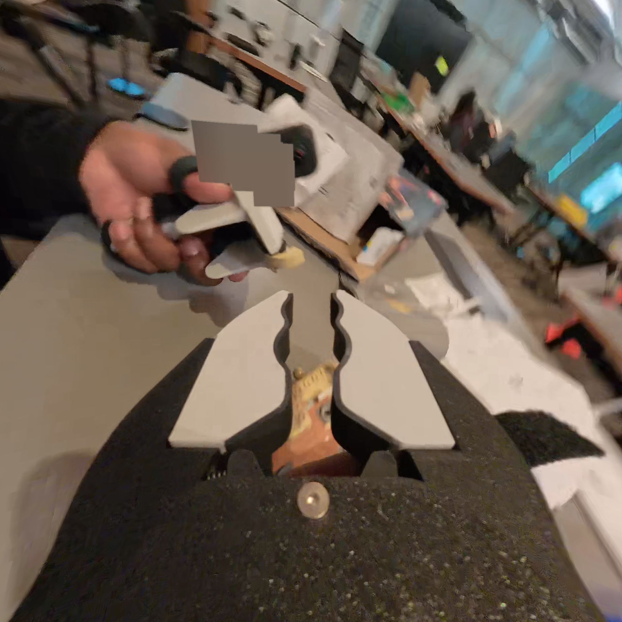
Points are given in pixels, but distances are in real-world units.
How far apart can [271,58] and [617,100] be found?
6800 millimetres

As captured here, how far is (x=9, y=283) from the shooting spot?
0.20 metres

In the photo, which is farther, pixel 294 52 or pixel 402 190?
pixel 294 52

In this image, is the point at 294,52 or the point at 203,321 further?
the point at 294,52

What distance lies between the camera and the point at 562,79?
5002 mm

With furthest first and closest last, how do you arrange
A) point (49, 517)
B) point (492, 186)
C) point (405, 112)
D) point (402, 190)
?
point (405, 112)
point (492, 186)
point (402, 190)
point (49, 517)

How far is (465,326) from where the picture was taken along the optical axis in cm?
40.2

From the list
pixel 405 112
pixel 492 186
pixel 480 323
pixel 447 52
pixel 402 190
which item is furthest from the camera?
pixel 447 52

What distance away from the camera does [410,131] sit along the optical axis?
2.72 metres

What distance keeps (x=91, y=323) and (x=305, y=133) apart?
23.5 cm

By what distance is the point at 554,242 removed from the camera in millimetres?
4375

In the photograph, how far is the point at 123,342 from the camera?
0.20 m

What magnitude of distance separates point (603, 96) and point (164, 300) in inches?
313.61

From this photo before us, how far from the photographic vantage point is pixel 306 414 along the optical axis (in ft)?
0.61

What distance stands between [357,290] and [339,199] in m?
0.15

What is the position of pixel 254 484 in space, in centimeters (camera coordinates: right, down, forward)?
(-1.1, 3.3, 5.1)

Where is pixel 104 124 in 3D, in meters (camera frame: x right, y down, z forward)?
(-0.156, -0.140, 0.207)

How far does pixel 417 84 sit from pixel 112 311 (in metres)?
3.88

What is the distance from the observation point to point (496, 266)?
3474 mm

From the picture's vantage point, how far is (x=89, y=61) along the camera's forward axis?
1468mm

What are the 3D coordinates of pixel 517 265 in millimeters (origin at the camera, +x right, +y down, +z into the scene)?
(3007, -652, 3926)

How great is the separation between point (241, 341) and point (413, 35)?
613.8 cm
